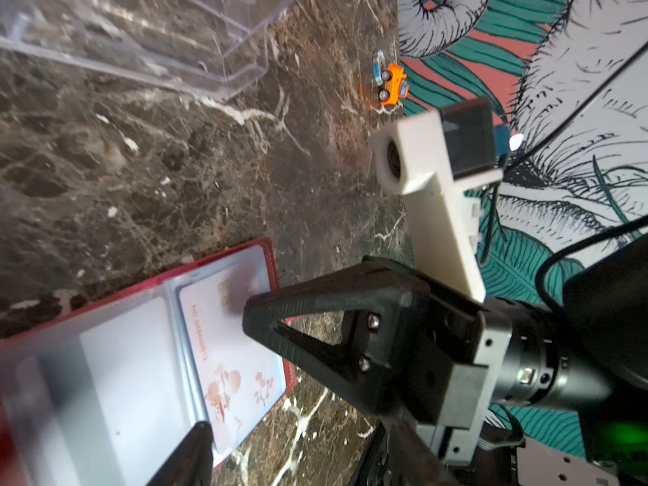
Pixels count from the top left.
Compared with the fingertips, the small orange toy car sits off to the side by 130 millimetres right.
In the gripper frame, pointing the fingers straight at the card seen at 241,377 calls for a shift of 33 millimetres left and 44 millimetres down.
